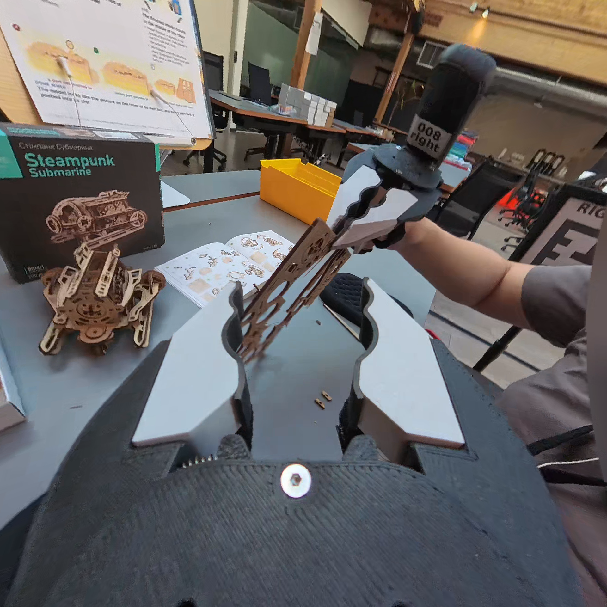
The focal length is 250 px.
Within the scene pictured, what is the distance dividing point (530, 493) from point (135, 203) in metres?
0.48

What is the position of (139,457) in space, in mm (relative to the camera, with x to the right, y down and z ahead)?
(-37, 35, 58)

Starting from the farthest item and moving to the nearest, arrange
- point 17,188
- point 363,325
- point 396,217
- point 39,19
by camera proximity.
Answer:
point 39,19
point 17,188
point 396,217
point 363,325

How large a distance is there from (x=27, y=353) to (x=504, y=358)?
2344mm

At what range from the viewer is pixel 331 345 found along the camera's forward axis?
15.76 inches

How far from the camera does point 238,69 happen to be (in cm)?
459.5

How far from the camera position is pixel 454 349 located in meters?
1.75

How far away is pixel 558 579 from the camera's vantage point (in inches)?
1.63

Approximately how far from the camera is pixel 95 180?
1.067 feet

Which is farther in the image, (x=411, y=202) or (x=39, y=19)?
(x=39, y=19)

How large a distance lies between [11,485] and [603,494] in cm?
48.1

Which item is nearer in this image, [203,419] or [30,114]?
[203,419]

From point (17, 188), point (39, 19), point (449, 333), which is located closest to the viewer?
point (17, 188)

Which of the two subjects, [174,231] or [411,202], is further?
[174,231]

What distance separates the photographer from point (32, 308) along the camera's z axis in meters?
0.31

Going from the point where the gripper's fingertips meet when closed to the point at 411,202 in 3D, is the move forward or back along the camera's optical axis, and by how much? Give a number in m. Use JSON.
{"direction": "forward", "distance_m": 0.082}

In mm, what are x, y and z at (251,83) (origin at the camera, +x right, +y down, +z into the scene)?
(-657, -2790, 3236)

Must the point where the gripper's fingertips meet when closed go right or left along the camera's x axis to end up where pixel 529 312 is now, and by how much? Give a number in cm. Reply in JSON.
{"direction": "right", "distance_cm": 34.5}

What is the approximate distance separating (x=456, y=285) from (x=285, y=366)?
0.32m

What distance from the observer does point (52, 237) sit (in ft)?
1.06

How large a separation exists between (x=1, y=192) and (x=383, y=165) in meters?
0.40

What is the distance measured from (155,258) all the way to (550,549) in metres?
0.51

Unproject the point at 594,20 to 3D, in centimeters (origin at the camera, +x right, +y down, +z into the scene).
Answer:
(471.1, -458.8, 412.7)

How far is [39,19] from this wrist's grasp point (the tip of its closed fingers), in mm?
524

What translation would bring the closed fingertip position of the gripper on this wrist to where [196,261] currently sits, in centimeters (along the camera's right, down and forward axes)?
(-18.6, -5.9, 29.1)

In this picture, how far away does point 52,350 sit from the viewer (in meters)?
0.26

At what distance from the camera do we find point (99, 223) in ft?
1.18
